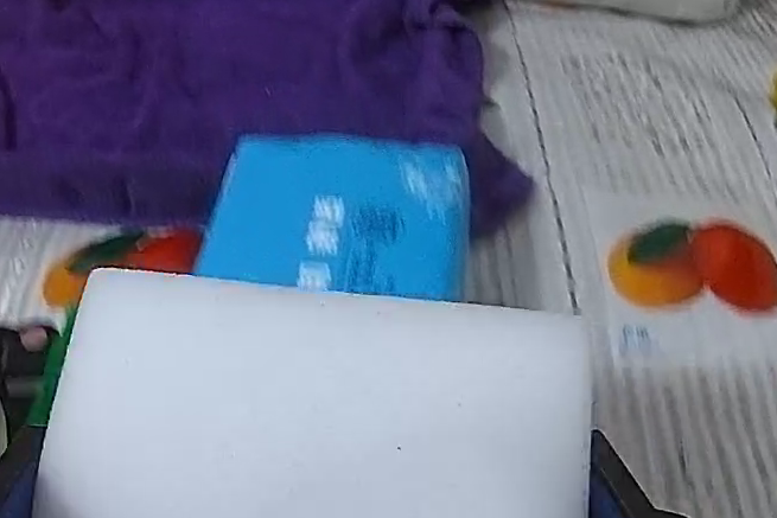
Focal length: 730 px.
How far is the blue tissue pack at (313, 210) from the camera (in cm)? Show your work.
Real size ~ 8.8 cm
Edge pixels: (217, 202), (468, 225)
Size in pixels = sqrt((468 - 217)**2 + (225 - 202)**2) = 252 px
Depth = focal length * real size / size in pixels = 730 * 8.8 / 252 = 25.5 cm
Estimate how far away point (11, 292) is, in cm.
31.5
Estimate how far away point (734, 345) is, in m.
0.255
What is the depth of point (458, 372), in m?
0.104
